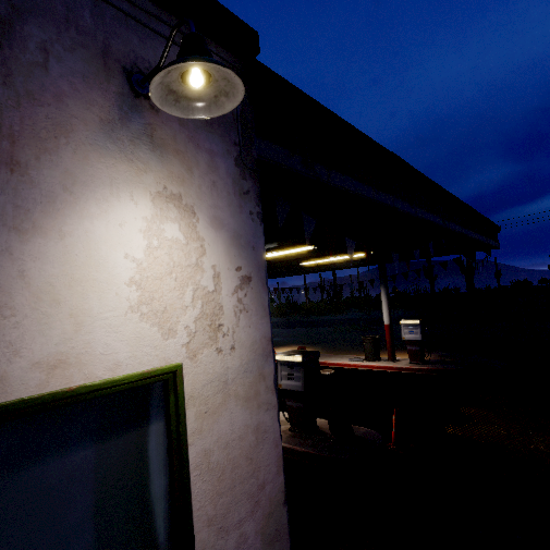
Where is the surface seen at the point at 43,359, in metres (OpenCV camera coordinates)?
(-1.03, 0.38, 1.46)

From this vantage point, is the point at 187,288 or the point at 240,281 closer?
the point at 187,288

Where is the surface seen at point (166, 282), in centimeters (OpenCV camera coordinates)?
(-65, 5, 201)

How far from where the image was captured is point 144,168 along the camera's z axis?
197cm

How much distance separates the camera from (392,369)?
41.4 feet

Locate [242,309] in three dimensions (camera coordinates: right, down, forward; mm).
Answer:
(-247, 251, 2489)

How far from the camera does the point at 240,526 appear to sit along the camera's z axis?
2.25 metres

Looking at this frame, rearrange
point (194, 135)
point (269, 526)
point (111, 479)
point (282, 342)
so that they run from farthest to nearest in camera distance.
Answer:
point (282, 342) → point (269, 526) → point (194, 135) → point (111, 479)

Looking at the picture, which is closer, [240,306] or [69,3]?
[69,3]

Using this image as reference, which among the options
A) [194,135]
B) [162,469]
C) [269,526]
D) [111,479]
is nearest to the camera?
[111,479]

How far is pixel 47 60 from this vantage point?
1609 millimetres

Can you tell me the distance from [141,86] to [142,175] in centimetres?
54

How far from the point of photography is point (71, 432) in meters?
1.56

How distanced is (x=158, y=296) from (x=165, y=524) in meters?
1.27

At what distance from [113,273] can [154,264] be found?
25 cm

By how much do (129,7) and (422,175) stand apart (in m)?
5.36

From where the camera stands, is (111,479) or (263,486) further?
(263,486)

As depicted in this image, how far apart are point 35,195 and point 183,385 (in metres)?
1.25

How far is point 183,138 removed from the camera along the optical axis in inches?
87.9

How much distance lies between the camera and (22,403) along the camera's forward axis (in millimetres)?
1358

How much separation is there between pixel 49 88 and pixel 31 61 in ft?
0.42

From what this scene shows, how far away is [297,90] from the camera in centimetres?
327

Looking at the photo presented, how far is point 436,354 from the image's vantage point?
1484 centimetres
